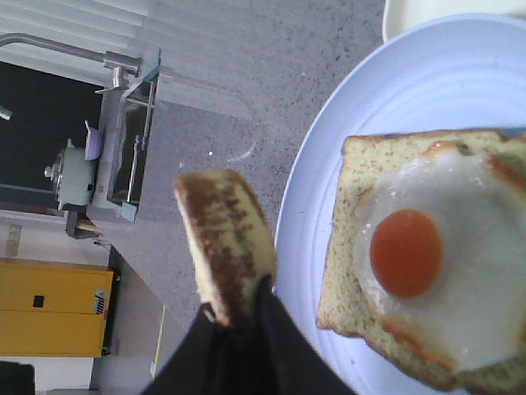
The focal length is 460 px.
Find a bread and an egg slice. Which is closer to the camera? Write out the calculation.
Bread: at (222, 234), depth ≈ 10.6 cm
Egg slice: at (424, 266), depth ≈ 16.2 cm
Depths: 10.6 < 16.2
Closer: bread
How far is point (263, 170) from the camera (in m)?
0.375
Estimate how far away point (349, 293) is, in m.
0.211
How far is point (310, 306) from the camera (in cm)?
27.6
